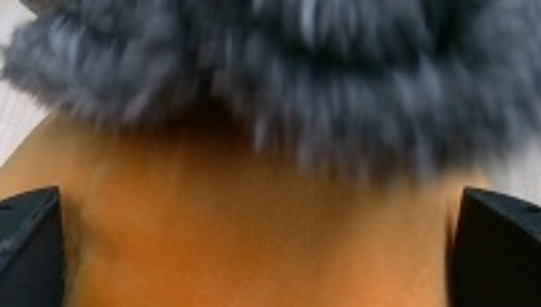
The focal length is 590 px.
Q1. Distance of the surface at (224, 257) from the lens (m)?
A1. About 0.077 m.

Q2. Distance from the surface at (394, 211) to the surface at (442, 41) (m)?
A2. About 0.025 m.

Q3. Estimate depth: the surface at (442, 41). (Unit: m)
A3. About 0.069 m.

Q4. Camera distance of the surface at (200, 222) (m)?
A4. About 0.078 m.

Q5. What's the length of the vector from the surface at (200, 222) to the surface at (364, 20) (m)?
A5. About 0.033 m.

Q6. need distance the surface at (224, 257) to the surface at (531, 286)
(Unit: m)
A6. About 0.039 m.

